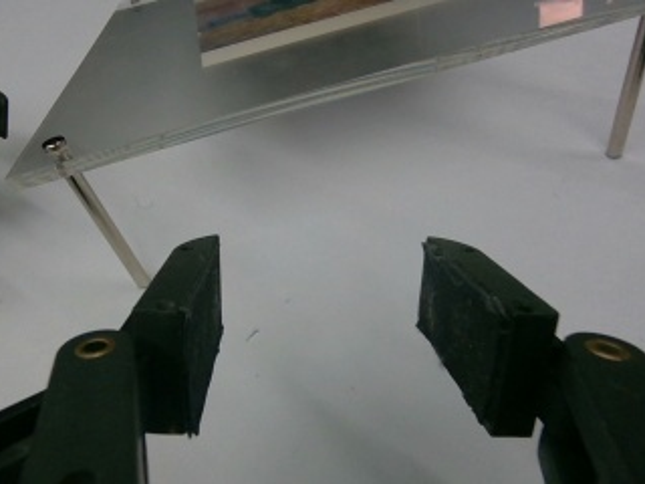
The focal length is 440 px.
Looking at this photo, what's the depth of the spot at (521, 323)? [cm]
7.1 cm, roughly.

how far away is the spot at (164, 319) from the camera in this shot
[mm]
About 66 mm.

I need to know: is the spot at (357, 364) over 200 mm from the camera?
No.

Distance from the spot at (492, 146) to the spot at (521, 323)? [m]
They're about 0.165 m apart.

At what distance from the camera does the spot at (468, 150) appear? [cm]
Looks like 21.6 cm.

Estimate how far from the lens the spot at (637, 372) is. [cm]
6.6 cm from the camera.

